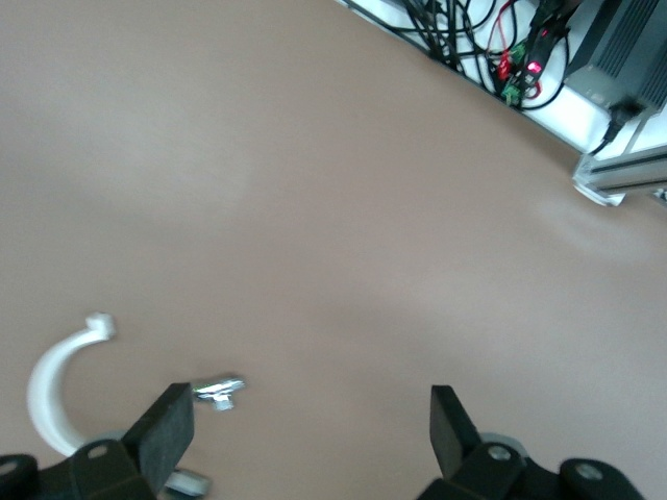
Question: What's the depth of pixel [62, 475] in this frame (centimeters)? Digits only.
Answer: 10

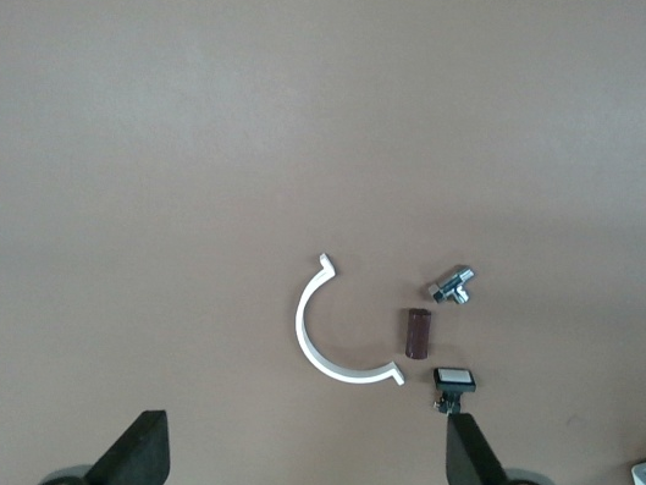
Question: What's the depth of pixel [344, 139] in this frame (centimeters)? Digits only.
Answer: 59

